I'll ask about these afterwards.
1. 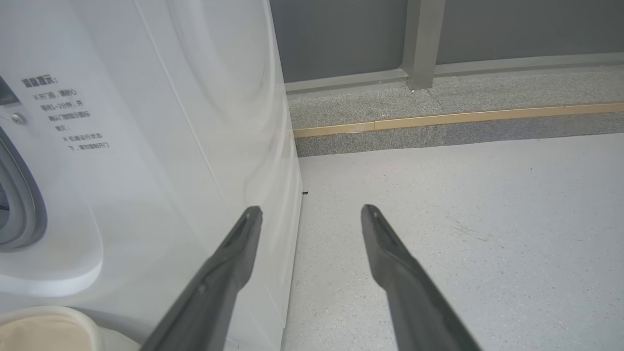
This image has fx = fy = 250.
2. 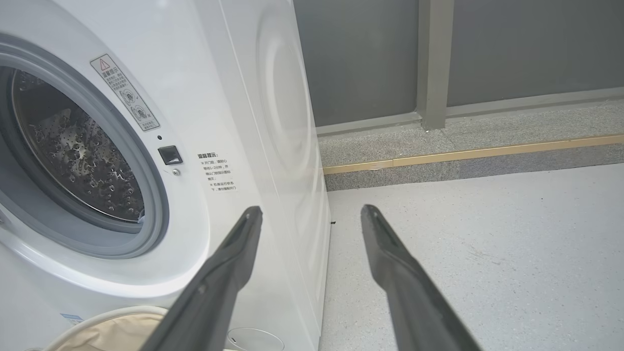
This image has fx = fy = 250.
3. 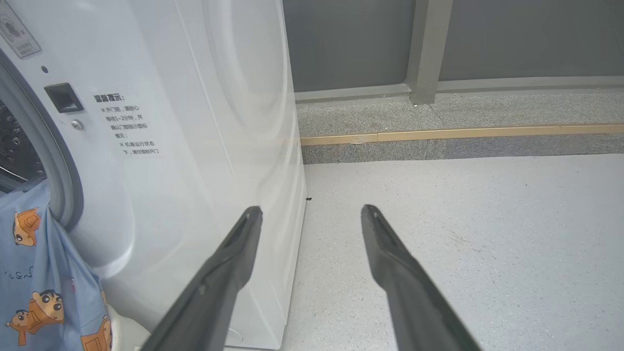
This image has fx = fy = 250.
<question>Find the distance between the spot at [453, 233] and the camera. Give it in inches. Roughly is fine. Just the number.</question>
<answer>25</answer>
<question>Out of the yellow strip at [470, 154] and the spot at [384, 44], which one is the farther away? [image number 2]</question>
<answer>spot at [384, 44]</answer>
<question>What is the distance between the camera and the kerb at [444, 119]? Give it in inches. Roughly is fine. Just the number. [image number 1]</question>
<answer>31</answer>
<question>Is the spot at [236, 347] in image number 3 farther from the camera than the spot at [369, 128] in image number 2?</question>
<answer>no</answer>
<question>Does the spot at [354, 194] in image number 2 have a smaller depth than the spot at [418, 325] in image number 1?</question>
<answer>no</answer>
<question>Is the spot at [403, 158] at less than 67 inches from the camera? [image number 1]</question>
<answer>yes</answer>
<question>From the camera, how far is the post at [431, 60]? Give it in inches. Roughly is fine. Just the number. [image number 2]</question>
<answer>38</answer>
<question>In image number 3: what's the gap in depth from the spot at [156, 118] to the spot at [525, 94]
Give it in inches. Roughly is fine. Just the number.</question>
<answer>33</answer>
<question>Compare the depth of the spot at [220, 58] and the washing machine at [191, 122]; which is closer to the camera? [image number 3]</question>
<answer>washing machine at [191, 122]</answer>
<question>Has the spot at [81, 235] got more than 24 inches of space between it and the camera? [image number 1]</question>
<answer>no</answer>
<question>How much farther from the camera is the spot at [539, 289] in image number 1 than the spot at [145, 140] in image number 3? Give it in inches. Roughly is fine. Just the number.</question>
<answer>11</answer>
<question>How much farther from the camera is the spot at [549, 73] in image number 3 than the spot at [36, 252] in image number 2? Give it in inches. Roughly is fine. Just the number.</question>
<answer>22</answer>
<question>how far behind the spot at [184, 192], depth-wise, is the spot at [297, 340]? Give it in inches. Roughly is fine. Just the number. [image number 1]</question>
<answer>10</answer>
